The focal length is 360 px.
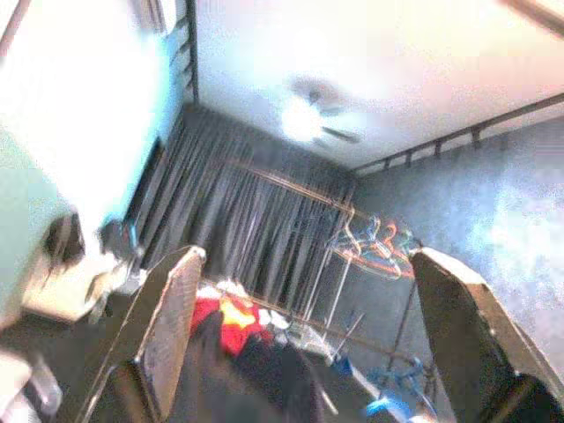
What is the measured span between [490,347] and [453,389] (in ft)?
0.065

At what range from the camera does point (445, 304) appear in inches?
3.35

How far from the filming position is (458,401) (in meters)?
0.082

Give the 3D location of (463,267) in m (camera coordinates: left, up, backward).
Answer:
(-0.046, -0.015, -0.092)

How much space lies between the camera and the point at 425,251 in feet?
0.352

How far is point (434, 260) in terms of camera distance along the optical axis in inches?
3.87

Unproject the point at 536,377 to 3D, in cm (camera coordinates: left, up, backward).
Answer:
(-4.5, -3.0, -6.3)

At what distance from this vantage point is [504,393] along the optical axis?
0.069 meters

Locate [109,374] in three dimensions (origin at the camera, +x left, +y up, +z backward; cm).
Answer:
(3.2, -3.0, -6.5)

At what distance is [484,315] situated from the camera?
0.248 feet

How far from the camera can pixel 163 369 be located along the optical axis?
7.5cm

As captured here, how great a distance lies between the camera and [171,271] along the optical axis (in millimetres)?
88

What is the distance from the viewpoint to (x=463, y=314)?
0.079m
